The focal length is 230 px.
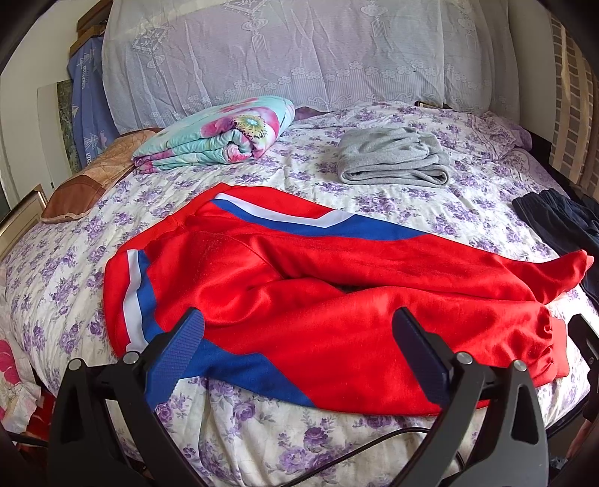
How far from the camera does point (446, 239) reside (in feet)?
0.845

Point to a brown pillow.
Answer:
[90, 179]

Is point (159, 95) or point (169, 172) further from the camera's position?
point (159, 95)

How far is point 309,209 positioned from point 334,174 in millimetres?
158

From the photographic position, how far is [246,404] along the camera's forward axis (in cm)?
14.4

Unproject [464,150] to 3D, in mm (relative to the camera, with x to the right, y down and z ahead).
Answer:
(541, -312, 556)

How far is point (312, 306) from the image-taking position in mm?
177

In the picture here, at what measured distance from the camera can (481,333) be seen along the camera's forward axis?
0.469ft

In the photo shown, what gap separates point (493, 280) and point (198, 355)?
0.949 feet

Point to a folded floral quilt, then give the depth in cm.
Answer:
(217, 135), 50.1 cm

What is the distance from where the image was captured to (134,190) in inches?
17.89

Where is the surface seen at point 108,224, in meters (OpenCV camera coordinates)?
(-0.375, -0.042, 0.341)

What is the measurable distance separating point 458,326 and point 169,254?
0.298m

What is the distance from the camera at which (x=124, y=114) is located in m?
0.727

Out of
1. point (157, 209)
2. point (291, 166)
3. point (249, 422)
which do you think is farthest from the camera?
point (291, 166)

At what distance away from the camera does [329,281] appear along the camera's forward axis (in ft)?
0.698

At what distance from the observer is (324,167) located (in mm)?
475

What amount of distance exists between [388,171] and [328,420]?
40.2 cm

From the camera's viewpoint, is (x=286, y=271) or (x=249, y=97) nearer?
(x=286, y=271)
